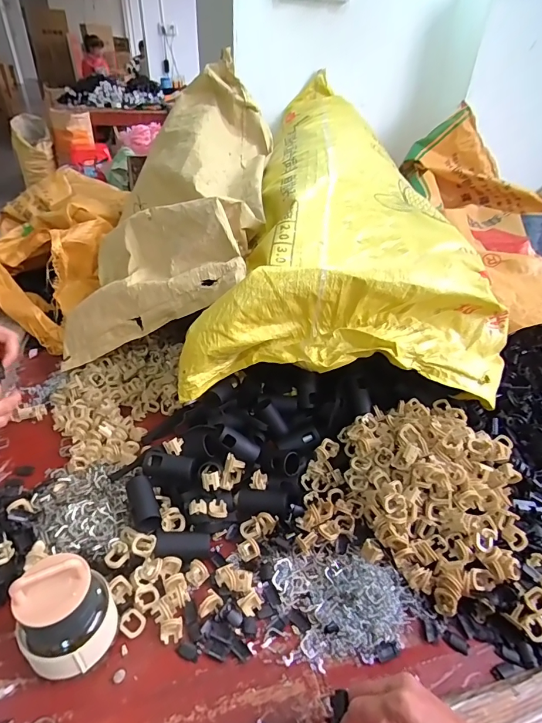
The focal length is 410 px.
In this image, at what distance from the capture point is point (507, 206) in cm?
109.3

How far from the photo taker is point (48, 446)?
61.1cm

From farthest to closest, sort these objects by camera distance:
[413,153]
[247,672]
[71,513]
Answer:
[413,153]
[71,513]
[247,672]

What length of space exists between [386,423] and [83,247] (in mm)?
661

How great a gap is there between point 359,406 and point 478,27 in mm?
974

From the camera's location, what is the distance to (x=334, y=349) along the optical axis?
0.561 meters

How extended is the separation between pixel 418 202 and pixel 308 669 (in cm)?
68.0

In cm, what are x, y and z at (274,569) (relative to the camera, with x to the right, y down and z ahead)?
(0.4, 24.0, 47.4)

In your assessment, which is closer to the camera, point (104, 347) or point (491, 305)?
point (491, 305)

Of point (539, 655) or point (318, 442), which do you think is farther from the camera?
point (318, 442)

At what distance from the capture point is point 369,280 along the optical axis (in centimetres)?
53.5

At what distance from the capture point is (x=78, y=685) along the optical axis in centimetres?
37.8

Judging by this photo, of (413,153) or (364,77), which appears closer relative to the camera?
(413,153)

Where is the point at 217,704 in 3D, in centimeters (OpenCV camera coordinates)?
(-4.9, 31.4, 37.6)

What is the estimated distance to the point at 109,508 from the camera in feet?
1.659

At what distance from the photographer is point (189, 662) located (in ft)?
1.315

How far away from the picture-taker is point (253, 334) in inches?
22.37

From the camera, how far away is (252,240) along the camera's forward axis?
0.732 m

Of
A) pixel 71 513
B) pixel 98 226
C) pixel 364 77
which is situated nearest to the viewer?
pixel 71 513

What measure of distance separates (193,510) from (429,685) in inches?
11.66

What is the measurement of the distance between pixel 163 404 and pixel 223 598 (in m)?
0.326

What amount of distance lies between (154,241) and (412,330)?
437 millimetres

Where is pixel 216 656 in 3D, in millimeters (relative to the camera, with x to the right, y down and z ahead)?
(-54, 291, 403)
